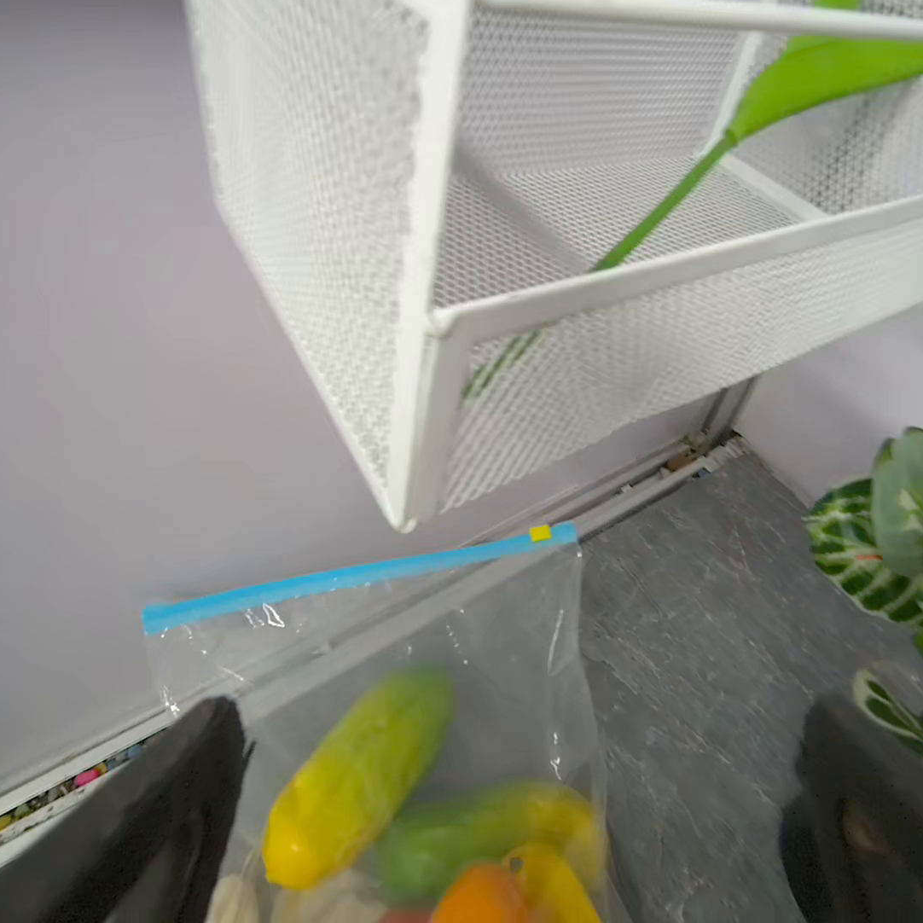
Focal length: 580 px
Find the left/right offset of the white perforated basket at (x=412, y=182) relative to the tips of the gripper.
Left: 1.4 cm
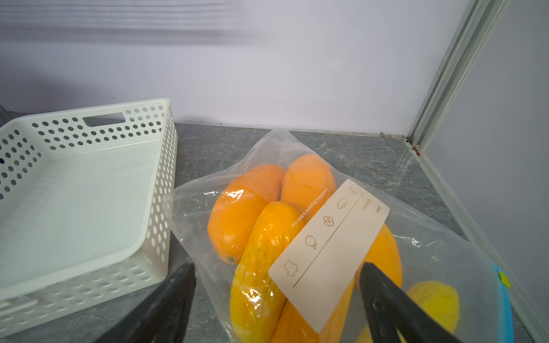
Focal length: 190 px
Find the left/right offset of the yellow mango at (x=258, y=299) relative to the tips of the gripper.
Left: 1.5 cm
